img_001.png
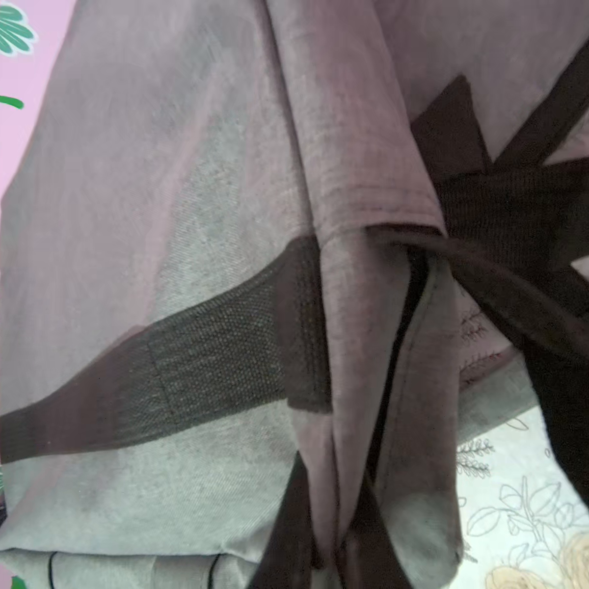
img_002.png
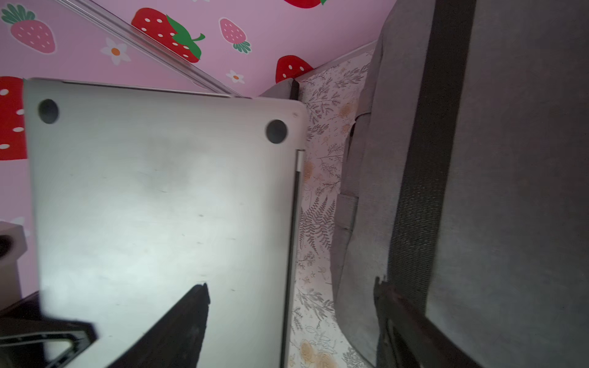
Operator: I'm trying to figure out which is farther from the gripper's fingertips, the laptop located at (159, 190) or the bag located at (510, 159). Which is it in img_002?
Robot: The bag.
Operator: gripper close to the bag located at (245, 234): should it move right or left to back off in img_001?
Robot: Right.
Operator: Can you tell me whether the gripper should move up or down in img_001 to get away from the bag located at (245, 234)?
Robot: Down.
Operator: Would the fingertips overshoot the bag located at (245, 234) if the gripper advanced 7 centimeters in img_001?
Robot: Yes.
